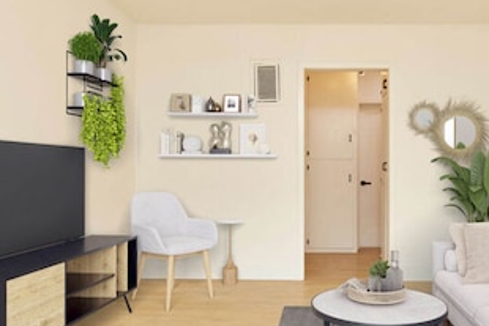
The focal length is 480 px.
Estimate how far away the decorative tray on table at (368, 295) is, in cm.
269.0
